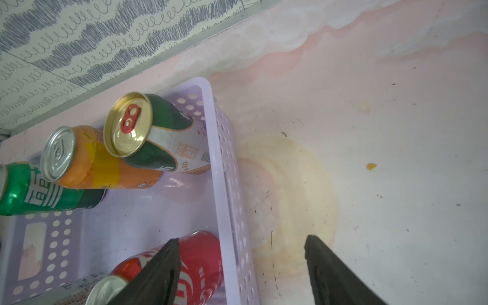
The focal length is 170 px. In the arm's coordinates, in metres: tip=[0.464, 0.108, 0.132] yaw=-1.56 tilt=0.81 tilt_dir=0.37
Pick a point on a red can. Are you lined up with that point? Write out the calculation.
Red can: at (200, 280)
Going straight down, the gripper lands at: (276, 224)
Gap right in the image ~ -0.060 m
Gap up in the image ~ -0.041 m
Image right, in the arm's axes = (cos(yaw), sin(yaw)) = (cos(-1.56), sin(-1.56)) = (0.011, -1.000)
Image up, in the arm's axes = (-sin(yaw), cos(yaw)) = (1.000, 0.011)
Move = gap right * image right + gap up * image up = -0.060 * (0.011, -1.000) + (-0.041) * (1.000, 0.011) = (-0.042, 0.060) m
New position = tip + move = (0.464, 0.108) + (-0.042, 0.060) = (0.422, 0.168) m
Length of the move = sqrt((-0.042)**2 + 0.060**2) = 0.073 m
Lined up (within 0.02 m)? 0.073 >= 0.02, so no
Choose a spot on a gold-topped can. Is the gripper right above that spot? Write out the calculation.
Gold-topped can: at (153, 136)
Going straight down, the gripper lands at: (276, 224)
Gap right in the image ~ -0.077 m
Gap up in the image ~ 0.070 m
Image right, in the arm's axes = (cos(yaw), sin(yaw)) = (cos(-1.56), sin(-1.56)) = (0.011, -1.000)
Image up, in the arm's axes = (-sin(yaw), cos(yaw)) = (1.000, 0.011)
Move = gap right * image right + gap up * image up = -0.077 * (0.011, -1.000) + 0.070 * (1.000, 0.011) = (0.069, 0.078) m
New position = tip + move = (0.464, 0.108) + (0.069, 0.078) = (0.533, 0.186) m
Length of the move = sqrt(0.069**2 + 0.078**2) = 0.104 m
Lined up (within 0.02 m)? 0.104 >= 0.02, so no
